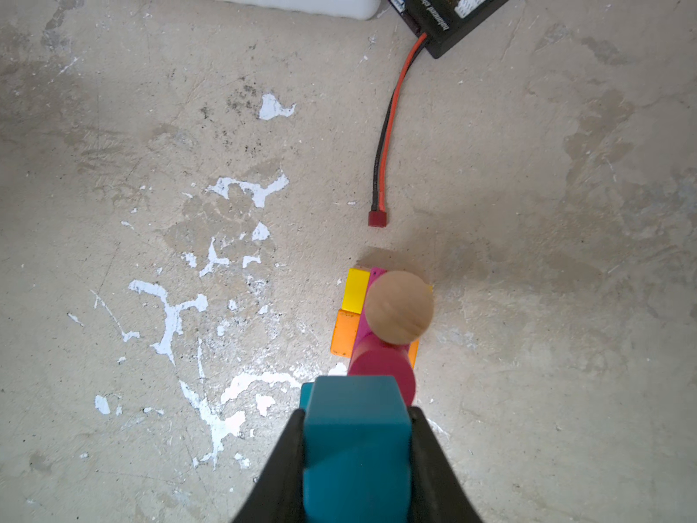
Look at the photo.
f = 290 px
1. I'd like the distance from the camera to the spot at pixel <553, 286>.
A) 15.0 cm
B) 21.7 cm
C) 45.6 cm
D) 31.5 cm
B) 21.7 cm
2. I'd like the distance from the camera to the spot at pixel <227, 327>.
A) 55.7 cm
B) 36.7 cm
C) 24.2 cm
C) 24.2 cm
3. I'd like the distance from the camera to the spot at pixel <69, 28>.
A) 27.0 cm
B) 72.3 cm
C) 44.2 cm
A) 27.0 cm
4. I'd like the distance from the camera to the spot at pixel <133, 233>.
A) 25.5 cm
B) 7.1 cm
C) 13.4 cm
A) 25.5 cm
5. I'd like the distance from the camera to the spot at pixel <624, 43>.
A) 46.7 cm
B) 10.3 cm
C) 4.8 cm
D) 21.9 cm
D) 21.9 cm
6. I'd like the distance from the camera to the spot at pixel <94, 60>.
A) 26.6 cm
B) 12.2 cm
C) 58.0 cm
A) 26.6 cm
7. How far does the camera sit from the spot at pixel <304, 128>?
A) 24.2 cm
B) 34.5 cm
A) 24.2 cm
8. What is the direct line distance between the spot at pixel <133, 233> and the spot at pixel <304, 128>?
A) 170.3 cm
B) 78.8 cm
C) 36.5 cm
D) 16.9 cm
D) 16.9 cm
